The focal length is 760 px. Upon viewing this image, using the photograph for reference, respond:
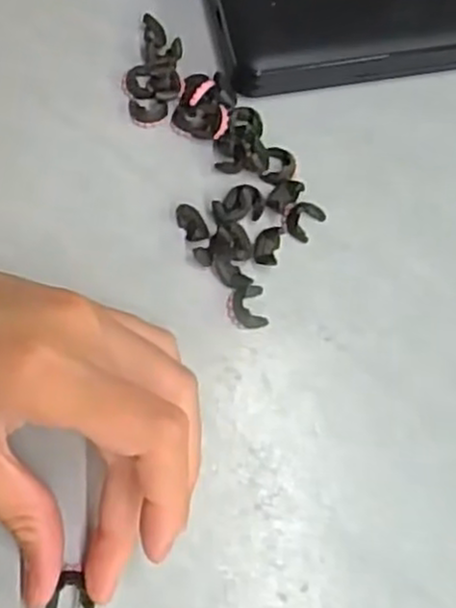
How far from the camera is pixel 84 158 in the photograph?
0.30 metres

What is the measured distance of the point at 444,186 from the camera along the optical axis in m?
0.31

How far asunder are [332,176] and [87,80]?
0.361 feet

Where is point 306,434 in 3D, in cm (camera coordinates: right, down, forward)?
(2.7, 4.4, 28.2)

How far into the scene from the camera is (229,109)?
0.30m

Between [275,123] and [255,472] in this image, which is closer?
[255,472]

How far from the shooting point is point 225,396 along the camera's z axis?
0.28 metres

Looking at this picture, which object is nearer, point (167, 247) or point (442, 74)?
point (167, 247)

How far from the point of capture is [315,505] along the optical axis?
10.89 inches

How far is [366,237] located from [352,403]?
2.49 inches

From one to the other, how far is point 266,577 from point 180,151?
0.16m

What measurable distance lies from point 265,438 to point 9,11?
205mm

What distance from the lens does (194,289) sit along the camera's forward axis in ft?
0.95

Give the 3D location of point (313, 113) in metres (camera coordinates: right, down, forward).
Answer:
(0.036, -0.080, 0.312)

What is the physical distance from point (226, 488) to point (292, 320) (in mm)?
63

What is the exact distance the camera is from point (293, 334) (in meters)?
0.29

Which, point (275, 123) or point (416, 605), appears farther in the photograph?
point (275, 123)

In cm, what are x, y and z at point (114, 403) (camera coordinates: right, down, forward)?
(-3.1, 2.6, 21.1)

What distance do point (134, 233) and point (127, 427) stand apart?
10.2cm

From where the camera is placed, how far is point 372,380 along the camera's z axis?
29.0 centimetres

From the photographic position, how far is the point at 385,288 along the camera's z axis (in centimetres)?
29.7
